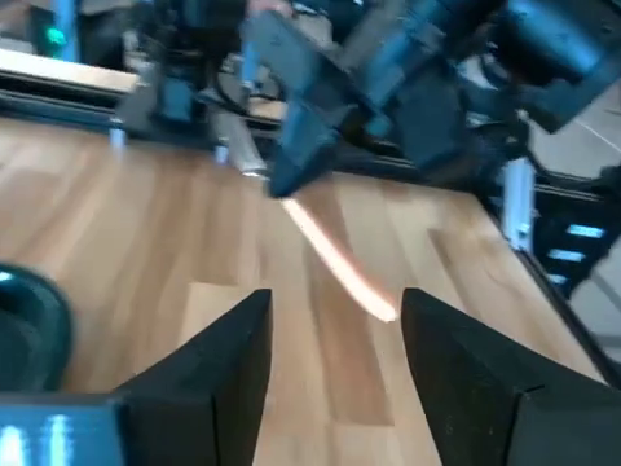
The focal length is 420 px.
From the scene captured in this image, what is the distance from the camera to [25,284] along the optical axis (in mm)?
237

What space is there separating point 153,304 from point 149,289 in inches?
0.60

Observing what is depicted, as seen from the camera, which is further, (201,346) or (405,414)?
(405,414)

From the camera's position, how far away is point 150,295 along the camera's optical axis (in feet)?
0.925

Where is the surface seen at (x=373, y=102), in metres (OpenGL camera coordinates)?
(0.037, 0.077, -0.250)

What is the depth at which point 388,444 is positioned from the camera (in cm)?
23.7

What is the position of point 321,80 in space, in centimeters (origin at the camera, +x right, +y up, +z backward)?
(0.5, 7.6, -21.0)

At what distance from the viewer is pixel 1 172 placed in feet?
1.147

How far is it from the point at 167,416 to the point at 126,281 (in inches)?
10.65

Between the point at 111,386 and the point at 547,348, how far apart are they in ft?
1.033

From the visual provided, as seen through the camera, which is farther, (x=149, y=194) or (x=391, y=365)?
(x=149, y=194)

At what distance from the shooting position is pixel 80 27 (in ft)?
4.579

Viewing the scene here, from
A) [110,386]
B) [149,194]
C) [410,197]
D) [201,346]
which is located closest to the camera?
[201,346]

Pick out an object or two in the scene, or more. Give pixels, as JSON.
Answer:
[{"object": "handle", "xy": [333, 259]}]

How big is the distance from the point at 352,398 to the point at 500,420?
205 millimetres

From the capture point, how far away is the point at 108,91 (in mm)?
480

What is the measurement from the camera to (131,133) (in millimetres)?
434

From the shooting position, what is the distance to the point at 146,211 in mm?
352
